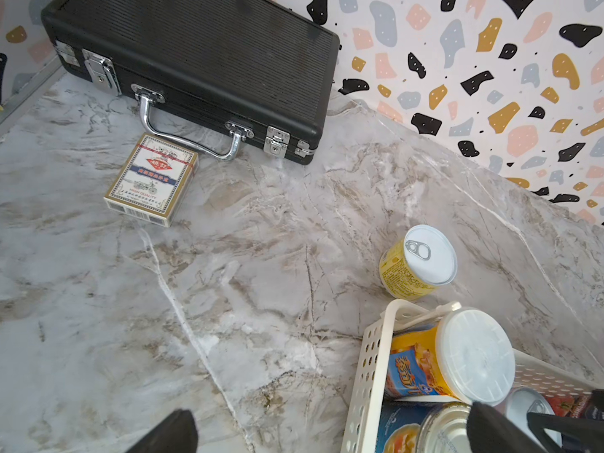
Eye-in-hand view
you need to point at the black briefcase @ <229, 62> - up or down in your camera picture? up
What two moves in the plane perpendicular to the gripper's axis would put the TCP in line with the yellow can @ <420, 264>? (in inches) 4.0 to the right / 2.5 down
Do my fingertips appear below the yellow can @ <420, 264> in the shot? yes
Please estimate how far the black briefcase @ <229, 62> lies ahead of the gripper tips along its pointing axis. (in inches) 13.4
